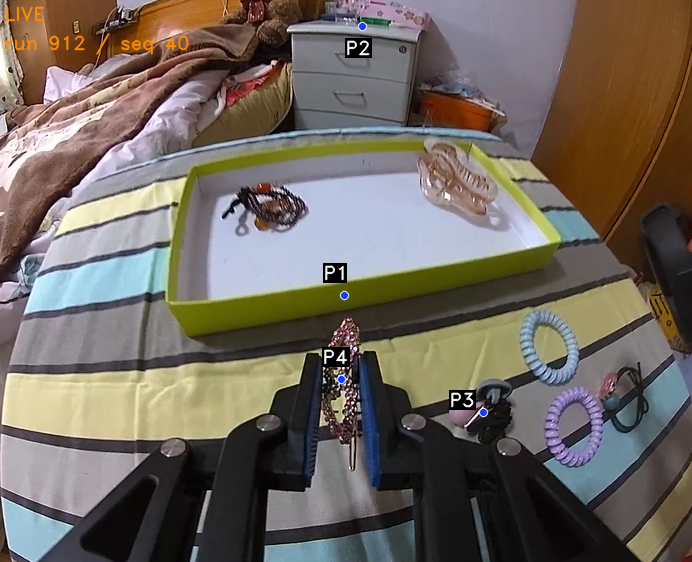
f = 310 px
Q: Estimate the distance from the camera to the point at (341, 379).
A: 11.2cm
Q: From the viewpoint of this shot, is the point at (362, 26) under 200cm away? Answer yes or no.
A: Yes
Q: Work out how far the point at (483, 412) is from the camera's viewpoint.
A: 14.2cm
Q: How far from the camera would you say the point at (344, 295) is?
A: 17.6cm
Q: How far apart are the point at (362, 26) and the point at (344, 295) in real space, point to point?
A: 102.1cm
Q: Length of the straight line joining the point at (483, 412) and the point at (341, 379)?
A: 8.5cm
